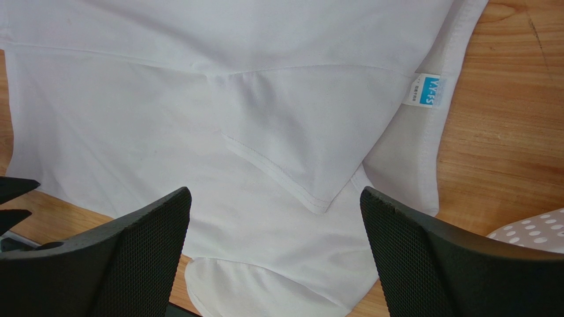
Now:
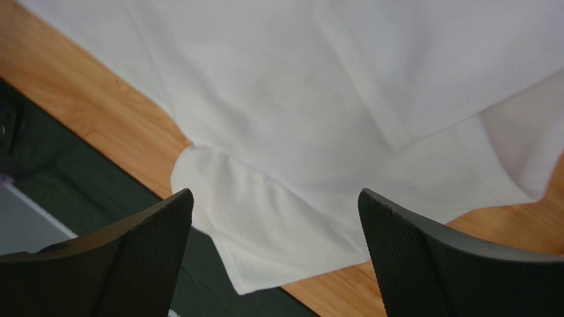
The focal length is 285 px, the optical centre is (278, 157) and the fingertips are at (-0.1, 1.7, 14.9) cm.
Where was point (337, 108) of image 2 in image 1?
[268, 197]
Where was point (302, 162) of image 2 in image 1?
[266, 245]
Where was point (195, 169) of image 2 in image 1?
[196, 277]
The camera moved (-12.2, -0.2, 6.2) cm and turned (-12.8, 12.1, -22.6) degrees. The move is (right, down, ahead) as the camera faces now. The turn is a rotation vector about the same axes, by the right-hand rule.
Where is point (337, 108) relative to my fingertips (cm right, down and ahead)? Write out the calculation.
Match in image 1: (268, 197)
Lens distortion: small
With the camera's turn undone = (268, 197) rotated by (12.8, -12.1, 22.6) degrees = (205, 115)
Disparity in x = 205 - 337 = -132 px
Pixels from centre = 205 - 278 = -73 px
Depth = (focal length * move right - pixels from centre * move ahead) / disparity = (285 * (-12.2) - (-73) * 6.2) / (-132) = (-3477 - (-452.6)) / (-132) = -3024.4 / (-132) = 22.9 cm
Right of the camera = (x - centre x) * depth / focal length = (337 - 278) * 22.9 / 285 = 4.7 cm
Down from the camera = (y - centre y) * depth / focal length = (108 - 157) * 22.9 / 285 = -3.9 cm
Offset = (right, down, depth) - fingertips = (4.7, -3.9, 22.9) - (-0.1, 1.7, 14.9) = (4.8, -5.6, 8.0) cm
If I closed now, would that point be between the fingertips? no
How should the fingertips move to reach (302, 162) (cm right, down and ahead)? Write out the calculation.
Match in image 1: (266, 245)
Lens distortion: small
With the camera's turn undone = (266, 245) rotated by (12.8, -12.1, 22.6) degrees = (186, 159)
Disparity in x = 186 - 302 = -116 px
Pixels from centre = 186 - 278 = -92 px
Depth = (focal length * move right - pixels from centre * move ahead) / disparity = (285 * (-12.2) - (-92) * 6.2) / (-116) = (-3477 - (-570.4)) / (-116) = -2906.6 / (-116) = 25.1 cm
Right of the camera = (x - centre x) * depth / focal length = (302 - 278) * 25.1 / 285 = 2.1 cm
Down from the camera = (y - centre y) * depth / focal length = (162 - 157) * 25.1 / 285 = 0.4 cm
Offset = (right, down, depth) - fingertips = (2.1, 0.4, 25.1) - (-0.1, 1.7, 14.9) = (2.2, -1.3, 10.2) cm
If I closed now, would that point be between the fingertips? no
